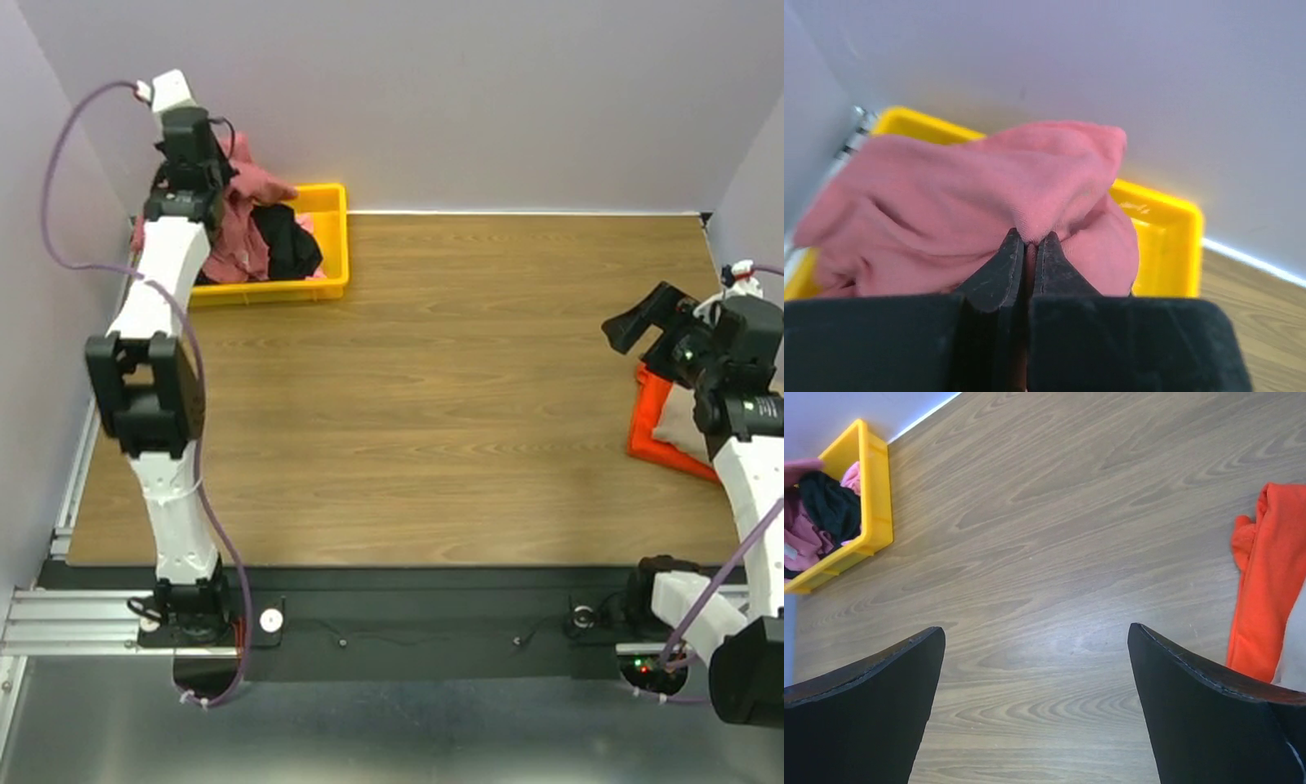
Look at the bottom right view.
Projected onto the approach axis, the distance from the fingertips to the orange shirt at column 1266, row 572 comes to 9.0 centimetres.
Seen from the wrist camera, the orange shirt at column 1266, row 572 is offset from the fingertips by 17.9 centimetres to the right.
